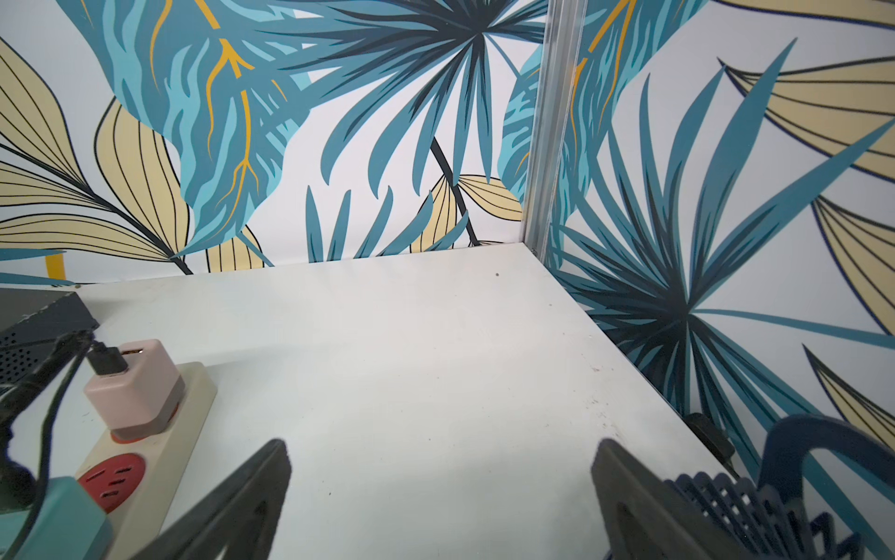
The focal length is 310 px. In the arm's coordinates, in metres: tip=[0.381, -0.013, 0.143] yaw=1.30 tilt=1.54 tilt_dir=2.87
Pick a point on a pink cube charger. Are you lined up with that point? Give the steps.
Pink cube charger: pixel (133, 387)
Spot straight below the gripper: below the picture
Gap right in the picture ≈ -0.189 m
Gap up in the picture ≈ 0.076 m
Picture right, in the arm's axes = (cos(yaw), sin(yaw)) = (cos(1.30), sin(1.30)) = (0.267, 0.964)
Picture up, in the arm's axes = (-sin(yaw), cos(yaw)) = (-0.964, 0.267)
Move = gap right · picture right + gap up · picture up = -0.189 · (0.267, 0.964) + 0.076 · (-0.964, 0.267) = (-0.124, -0.162) m
Target = tip + move = (0.381, -0.013) + (-0.124, -0.162) = (0.257, -0.175) m
Length of the move = √((-0.124)² + (-0.162)²) = 0.204 m
Lined up (within 0.02 m)? 0.204 ≥ 0.02, so no
